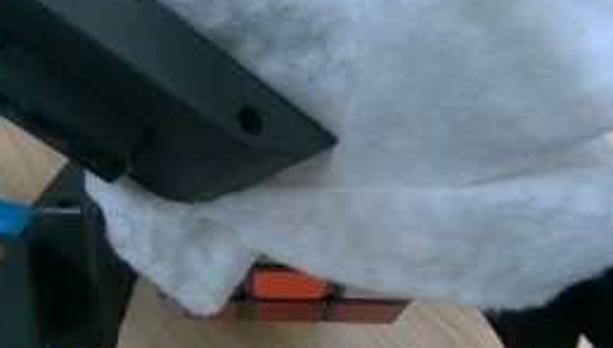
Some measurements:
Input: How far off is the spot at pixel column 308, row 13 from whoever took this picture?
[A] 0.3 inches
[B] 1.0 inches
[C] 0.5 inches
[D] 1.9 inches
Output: [D]
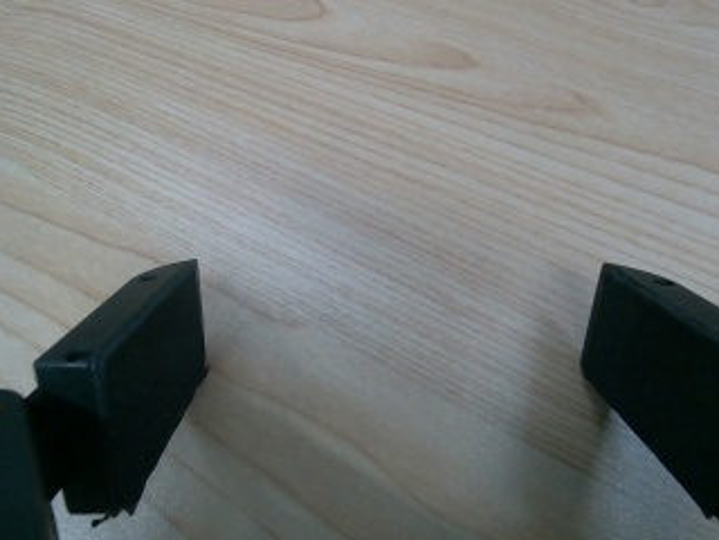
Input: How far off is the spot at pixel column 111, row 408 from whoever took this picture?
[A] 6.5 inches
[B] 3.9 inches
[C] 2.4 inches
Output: [C]
